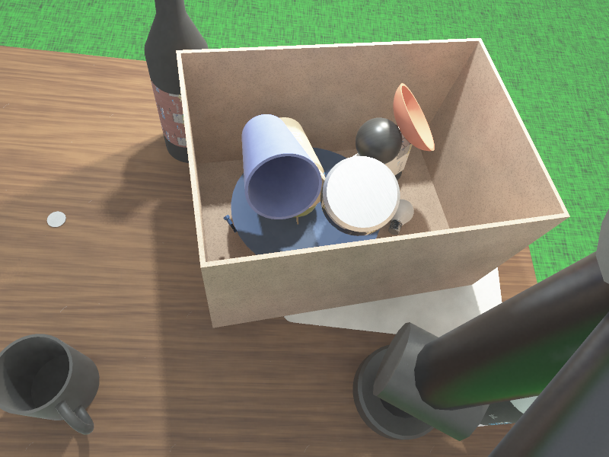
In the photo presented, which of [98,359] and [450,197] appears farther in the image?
[450,197]

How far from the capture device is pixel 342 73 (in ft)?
1.893

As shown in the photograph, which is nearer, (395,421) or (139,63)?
(395,421)

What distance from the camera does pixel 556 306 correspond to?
0.240 meters

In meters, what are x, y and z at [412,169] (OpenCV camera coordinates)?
(0.179, -0.097, 0.741)

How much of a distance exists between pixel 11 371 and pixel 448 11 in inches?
90.55

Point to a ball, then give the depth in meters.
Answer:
(379, 139), 0.522 meters

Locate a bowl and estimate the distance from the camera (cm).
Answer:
(416,117), 58.2 cm

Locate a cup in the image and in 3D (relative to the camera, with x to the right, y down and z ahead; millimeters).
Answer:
[279, 176], at (-28, -58, 500)

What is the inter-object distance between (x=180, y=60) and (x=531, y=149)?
15.89 inches

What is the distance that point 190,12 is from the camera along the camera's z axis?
75.85 inches

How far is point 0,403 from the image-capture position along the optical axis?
17.04 inches

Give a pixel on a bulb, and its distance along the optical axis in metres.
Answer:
(401, 216), 0.663 metres

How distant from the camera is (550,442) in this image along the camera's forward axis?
0.178 meters

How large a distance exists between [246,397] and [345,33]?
1.819 meters

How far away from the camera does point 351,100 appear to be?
0.630m

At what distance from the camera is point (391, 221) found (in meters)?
0.671

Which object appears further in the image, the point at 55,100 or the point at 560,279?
the point at 55,100

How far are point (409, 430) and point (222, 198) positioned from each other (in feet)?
1.315

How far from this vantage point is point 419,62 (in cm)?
58.8

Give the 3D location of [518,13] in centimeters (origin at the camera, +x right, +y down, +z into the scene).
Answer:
(106.3, -106.7, 222.8)
